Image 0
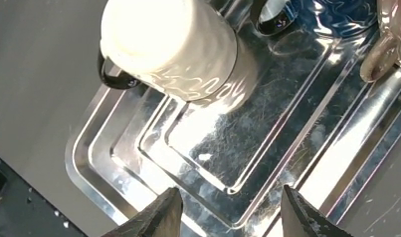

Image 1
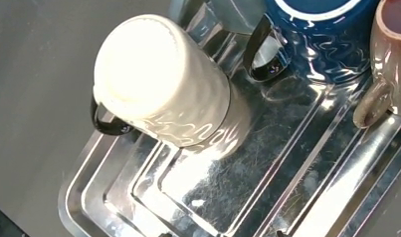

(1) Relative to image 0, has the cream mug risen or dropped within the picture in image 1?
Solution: dropped
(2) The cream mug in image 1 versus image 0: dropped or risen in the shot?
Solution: dropped
